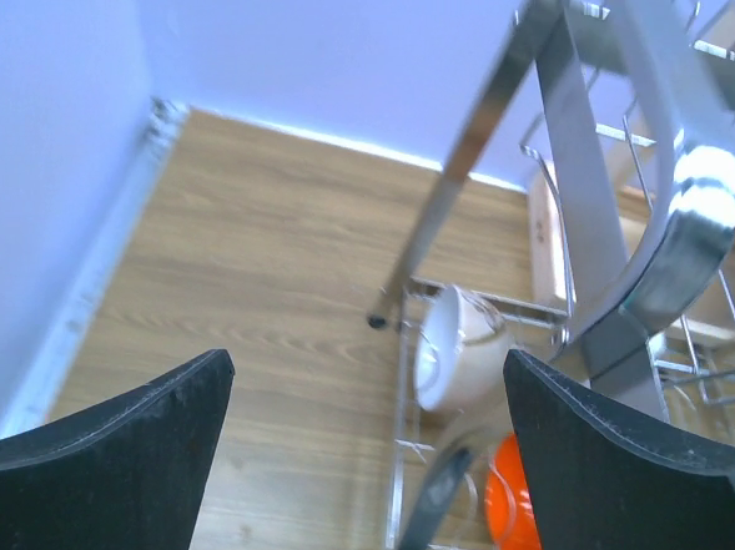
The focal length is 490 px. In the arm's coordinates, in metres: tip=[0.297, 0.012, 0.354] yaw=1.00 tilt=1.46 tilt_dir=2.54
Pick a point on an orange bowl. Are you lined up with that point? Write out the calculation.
Orange bowl: at (507, 503)
Where the gripper would land if it went straight down: (283, 530)
Error right in the picture ≈ 0.188 m
Error up in the picture ≈ 0.021 m
Picture right, in the arm's axes = (cos(yaw), sin(yaw)) = (cos(1.00), sin(1.00)) = (0.540, 0.841)
Picture up, in the arm's axes = (-sin(yaw), cos(yaw)) = (-0.841, 0.540)
Move = error right × picture right + error up × picture up = 0.188 × (0.540, 0.841) + 0.021 × (-0.841, 0.540) = (0.084, 0.169) m
New position = tip + move = (0.297, 0.012) + (0.084, 0.169) = (0.381, 0.181) m
Length of the move = √(0.084² + 0.169²) = 0.189 m
Lined up (within 0.02 m)? 0.189 ≥ 0.02, so no
